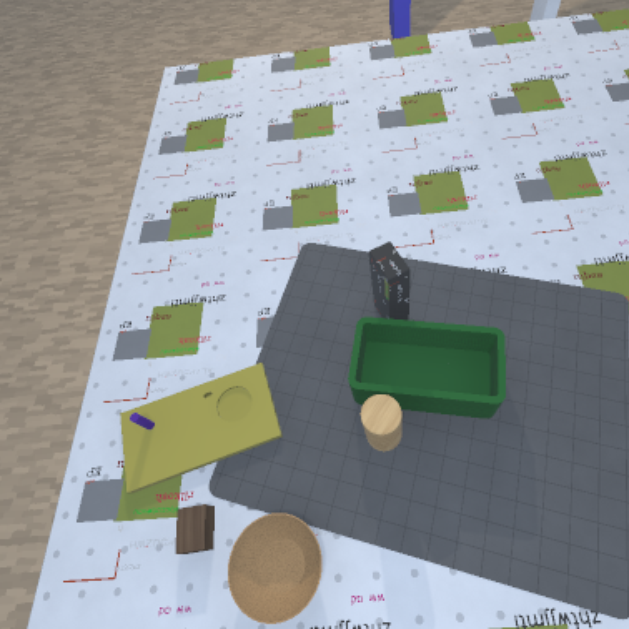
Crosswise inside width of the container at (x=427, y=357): 6 cm
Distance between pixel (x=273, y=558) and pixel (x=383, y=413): 17 cm
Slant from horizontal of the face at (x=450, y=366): 0°
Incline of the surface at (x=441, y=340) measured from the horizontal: 88°
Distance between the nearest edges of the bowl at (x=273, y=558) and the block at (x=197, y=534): 3 cm
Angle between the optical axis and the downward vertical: 30°
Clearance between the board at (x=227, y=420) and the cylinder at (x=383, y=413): 9 cm
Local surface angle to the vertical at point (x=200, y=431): 90°
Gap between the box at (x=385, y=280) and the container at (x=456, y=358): 1 cm
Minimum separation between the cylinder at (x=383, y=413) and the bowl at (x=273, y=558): 9 cm
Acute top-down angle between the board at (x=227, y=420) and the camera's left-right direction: 17°
